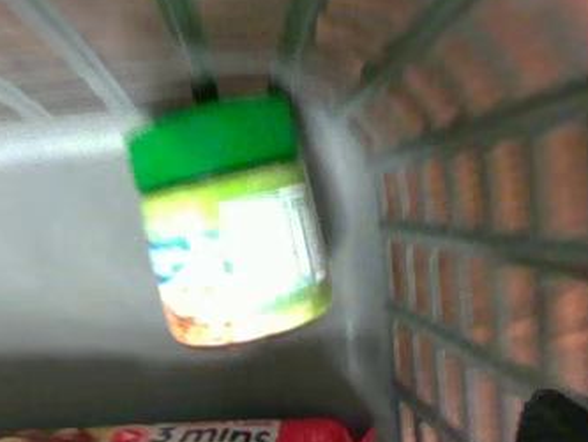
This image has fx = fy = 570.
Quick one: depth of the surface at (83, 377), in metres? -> 0.260 m
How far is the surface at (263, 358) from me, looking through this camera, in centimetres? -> 26.6 cm
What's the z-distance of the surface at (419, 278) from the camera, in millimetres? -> 223 mm
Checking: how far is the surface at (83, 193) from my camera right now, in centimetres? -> 25.3 cm
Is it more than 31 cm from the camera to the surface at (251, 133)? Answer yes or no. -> No
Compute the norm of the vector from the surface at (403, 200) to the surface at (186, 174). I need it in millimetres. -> 84 mm
